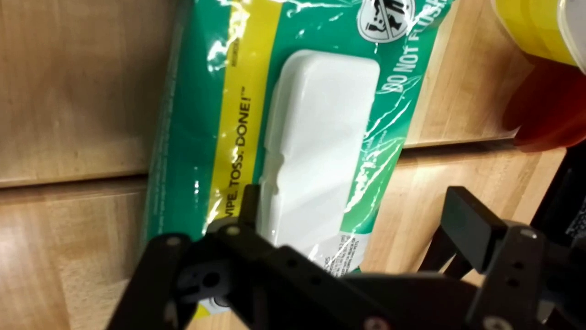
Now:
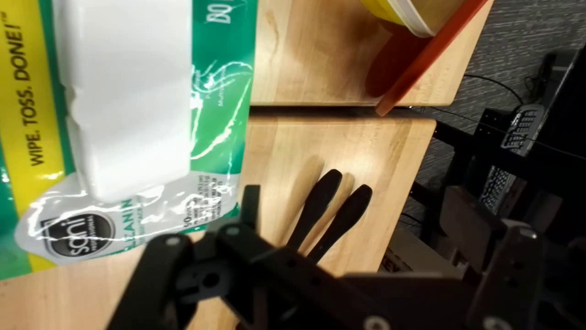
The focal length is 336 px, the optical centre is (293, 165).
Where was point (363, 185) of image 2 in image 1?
hidden
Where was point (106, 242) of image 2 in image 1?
hidden
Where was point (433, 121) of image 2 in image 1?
[563, 148]
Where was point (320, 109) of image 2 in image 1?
[453, 146]
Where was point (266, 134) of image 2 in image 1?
[406, 175]
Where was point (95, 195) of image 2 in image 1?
hidden
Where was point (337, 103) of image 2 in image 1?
[474, 139]
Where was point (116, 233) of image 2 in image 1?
hidden
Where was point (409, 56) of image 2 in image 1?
[549, 85]
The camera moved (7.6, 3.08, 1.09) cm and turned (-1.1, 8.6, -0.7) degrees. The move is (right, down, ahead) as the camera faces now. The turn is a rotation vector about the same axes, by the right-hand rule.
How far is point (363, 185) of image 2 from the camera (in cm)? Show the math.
In image 1: hidden, so can't triangulate
Depth ≈ 38.3 cm
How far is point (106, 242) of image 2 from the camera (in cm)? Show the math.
In image 1: hidden, so can't triangulate
Depth ≈ 20.9 cm
